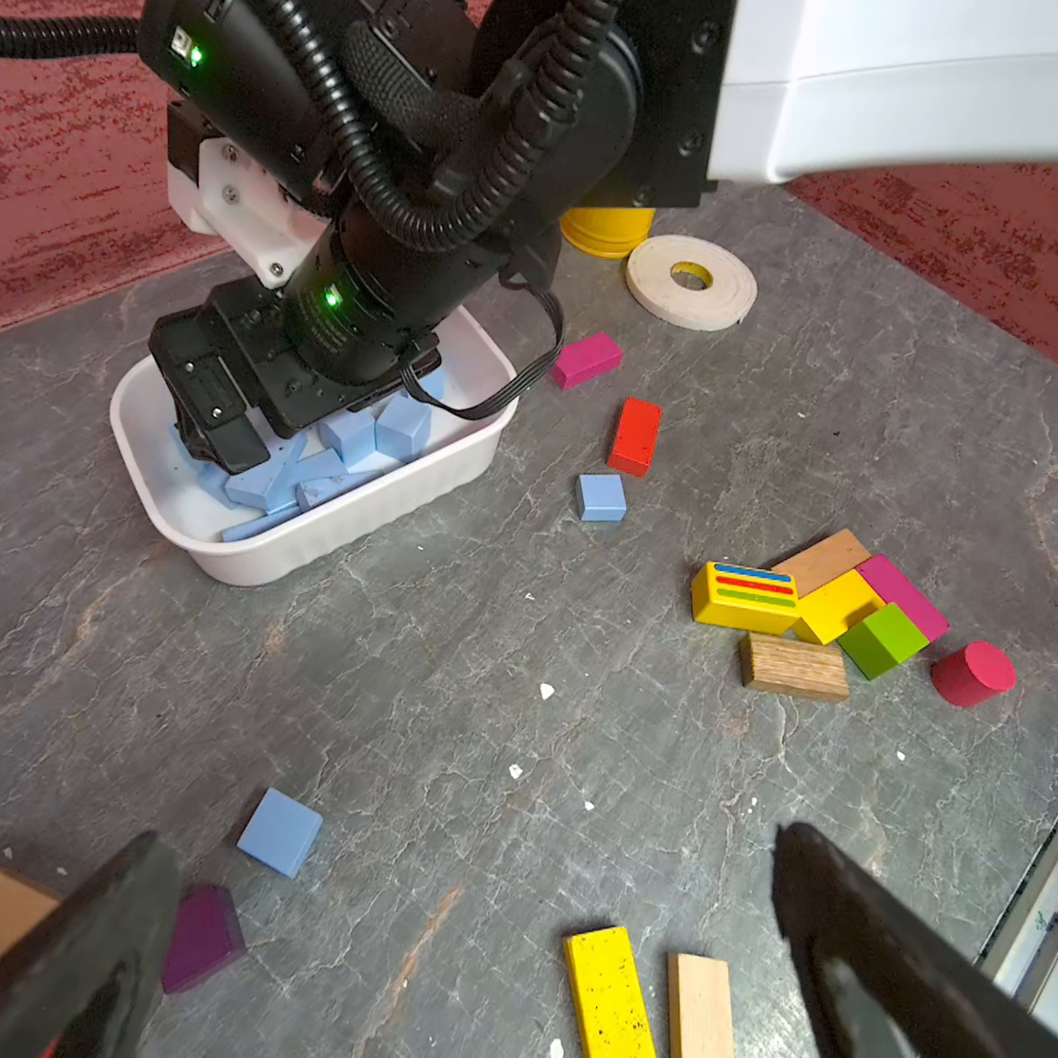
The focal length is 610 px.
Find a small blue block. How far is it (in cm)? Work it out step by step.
Location: (286, 823)
Opposite edges: (251, 816), (309, 849)
Size in pixels = √((309 - 251)² + (849 - 816)²) = 67 px
Real size ≈ 3.3 cm
Depth = focal length · real size / size in pixels = 610 · 3.3 / 67 = 30.0 cm
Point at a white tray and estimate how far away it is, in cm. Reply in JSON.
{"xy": [340, 520], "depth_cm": 36.4}
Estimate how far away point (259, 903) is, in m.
0.299
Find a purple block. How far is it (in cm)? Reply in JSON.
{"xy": [208, 943], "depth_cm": 26.5}
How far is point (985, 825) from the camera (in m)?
0.347
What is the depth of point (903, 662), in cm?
39.6
